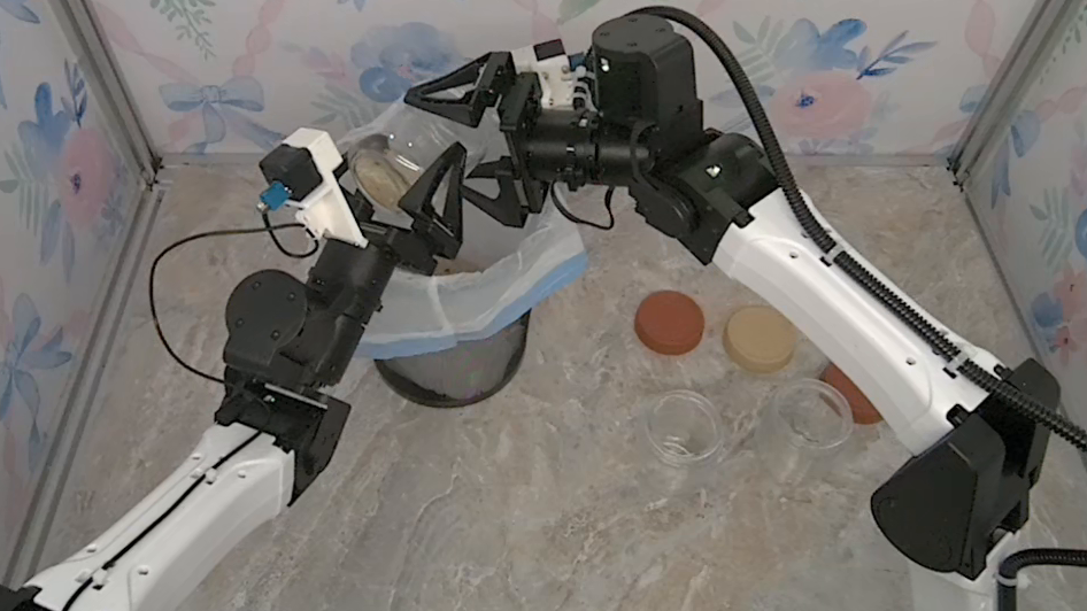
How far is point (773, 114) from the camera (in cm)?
121.0
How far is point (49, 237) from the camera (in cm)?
103.6
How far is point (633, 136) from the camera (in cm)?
59.5
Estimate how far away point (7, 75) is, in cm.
92.6
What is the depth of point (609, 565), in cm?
87.6
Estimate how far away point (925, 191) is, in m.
1.21
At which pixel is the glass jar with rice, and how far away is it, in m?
(677, 425), 0.959 m
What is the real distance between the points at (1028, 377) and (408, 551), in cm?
60.4
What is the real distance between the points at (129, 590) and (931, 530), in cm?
46.7
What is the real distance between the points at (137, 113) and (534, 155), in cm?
76.7
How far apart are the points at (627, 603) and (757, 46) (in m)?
0.71
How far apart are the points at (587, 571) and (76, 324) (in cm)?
71.2
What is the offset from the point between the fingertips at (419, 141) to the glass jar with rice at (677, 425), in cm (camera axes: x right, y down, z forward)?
26.1, 28.4, 26.1
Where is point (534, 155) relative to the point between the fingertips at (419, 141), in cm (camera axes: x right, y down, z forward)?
9.2, 1.6, -4.0
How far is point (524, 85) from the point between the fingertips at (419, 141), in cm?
10.2
